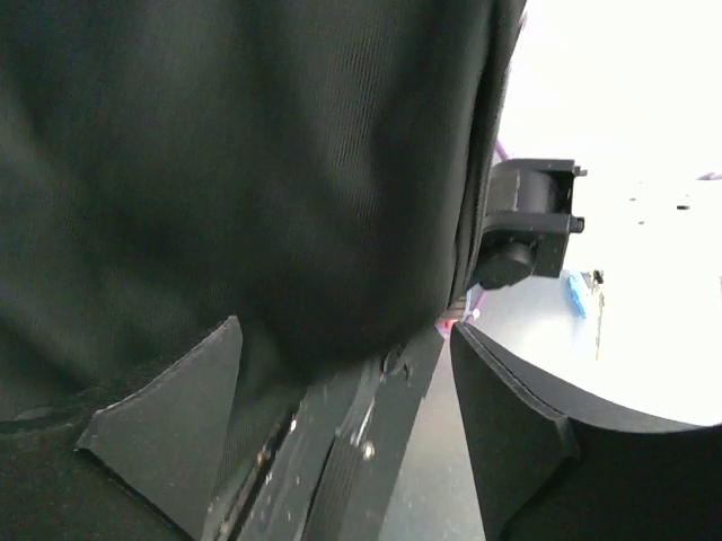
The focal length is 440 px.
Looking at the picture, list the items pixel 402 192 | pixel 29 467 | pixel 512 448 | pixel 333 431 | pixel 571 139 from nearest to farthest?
pixel 29 467 < pixel 512 448 < pixel 402 192 < pixel 333 431 < pixel 571 139

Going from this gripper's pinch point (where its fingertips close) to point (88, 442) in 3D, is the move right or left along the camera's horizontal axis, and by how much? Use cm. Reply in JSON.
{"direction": "left", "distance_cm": 3.5}

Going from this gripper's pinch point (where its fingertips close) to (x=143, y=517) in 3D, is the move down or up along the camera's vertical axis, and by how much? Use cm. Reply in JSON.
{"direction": "down", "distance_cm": 2.8}

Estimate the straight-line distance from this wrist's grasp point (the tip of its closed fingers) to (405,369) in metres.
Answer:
0.26

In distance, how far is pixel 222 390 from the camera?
129 millimetres

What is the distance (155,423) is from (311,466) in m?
0.24

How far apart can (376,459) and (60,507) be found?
31.7cm

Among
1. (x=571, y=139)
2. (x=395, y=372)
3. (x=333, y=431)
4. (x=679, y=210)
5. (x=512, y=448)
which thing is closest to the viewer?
(x=512, y=448)

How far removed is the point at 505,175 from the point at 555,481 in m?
0.29

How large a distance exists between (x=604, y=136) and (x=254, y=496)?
0.60 meters

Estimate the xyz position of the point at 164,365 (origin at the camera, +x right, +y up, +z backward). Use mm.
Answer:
(-47, -21, -103)

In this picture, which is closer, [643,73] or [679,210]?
[679,210]

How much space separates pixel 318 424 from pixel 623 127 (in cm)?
54.1

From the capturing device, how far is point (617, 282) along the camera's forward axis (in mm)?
994

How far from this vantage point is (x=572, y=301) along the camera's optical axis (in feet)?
2.47

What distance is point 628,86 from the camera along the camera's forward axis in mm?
529

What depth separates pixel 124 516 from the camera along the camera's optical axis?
0.08 m

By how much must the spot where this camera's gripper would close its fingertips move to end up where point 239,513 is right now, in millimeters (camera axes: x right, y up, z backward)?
(-69, -125, -117)

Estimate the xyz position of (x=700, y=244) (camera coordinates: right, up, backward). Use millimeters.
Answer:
(211, 20, -275)

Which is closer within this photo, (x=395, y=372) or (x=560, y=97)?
(x=395, y=372)

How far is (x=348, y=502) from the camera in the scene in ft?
1.07

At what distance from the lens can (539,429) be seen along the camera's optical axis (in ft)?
0.25

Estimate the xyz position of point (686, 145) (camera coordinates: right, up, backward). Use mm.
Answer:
(413, 167, -560)

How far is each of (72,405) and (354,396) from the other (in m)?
0.28

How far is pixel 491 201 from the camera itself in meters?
0.33

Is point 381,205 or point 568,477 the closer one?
point 568,477

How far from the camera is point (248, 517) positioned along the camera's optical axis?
270 mm
